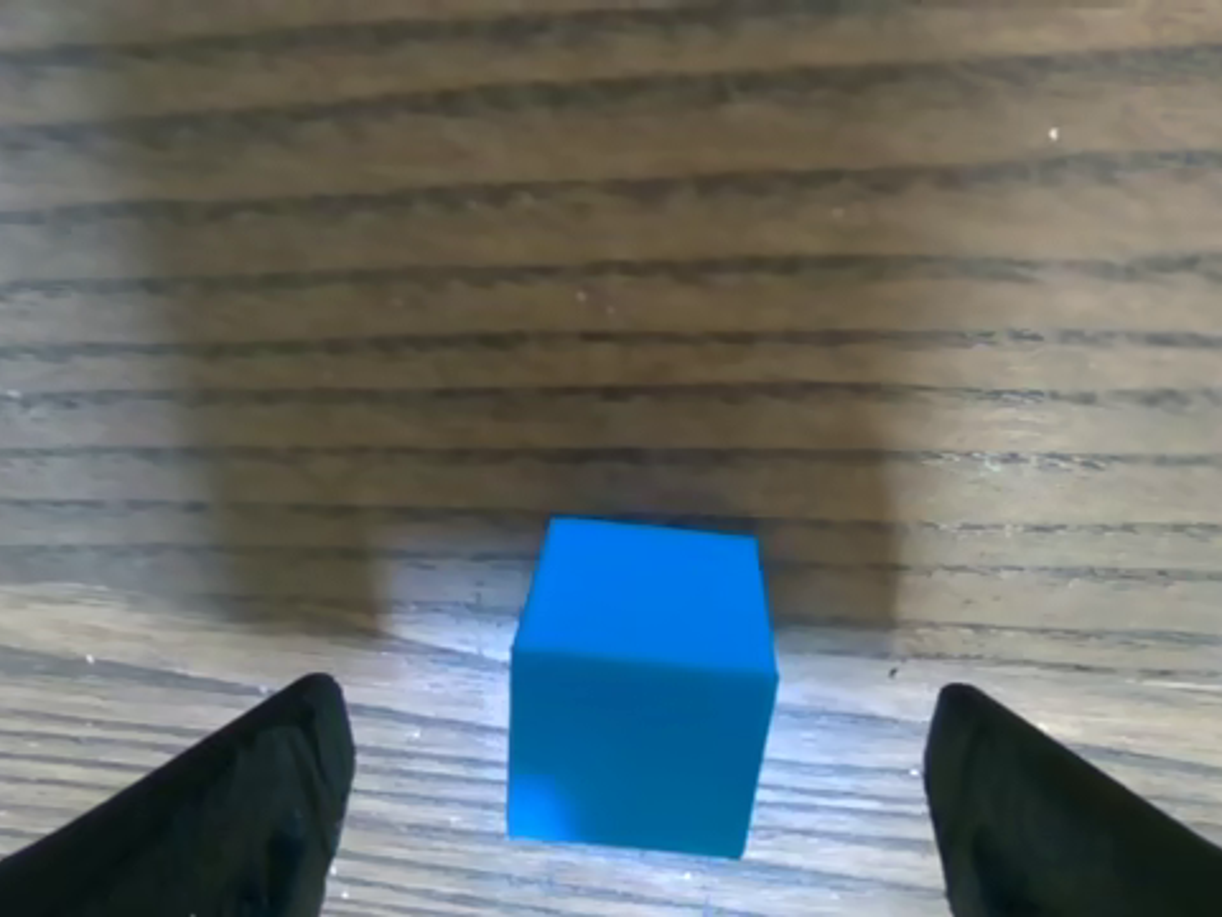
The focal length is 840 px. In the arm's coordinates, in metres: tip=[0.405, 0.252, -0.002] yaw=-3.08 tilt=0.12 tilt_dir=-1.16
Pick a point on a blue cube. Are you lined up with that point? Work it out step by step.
Blue cube: at (642, 673)
Going straight down, the gripper lands at: (634, 723)
Error right in the image ≈ 0.001 m
Error up in the image ≈ 0.017 m
Image right, in the arm's axes = (cos(yaw), sin(yaw)) = (cos(-3.08), sin(-3.08)) = (-0.998, -0.062)
Image up, in the arm's axes = (-sin(yaw), cos(yaw)) = (0.062, -0.998)
Move = error right · image right + error up · image up = 0.001 · (-0.998, -0.062) + 0.017 · (0.062, -0.998) = (0.000, -0.017) m
Goal = tip + move = (0.405, 0.252) + (0.000, -0.017) = (0.405, 0.235) m
Length of the move = √(0.000² + (-0.017)²) = 0.017 m
Lined up (within 0.02 m)? 0.017 < 0.02, so yes
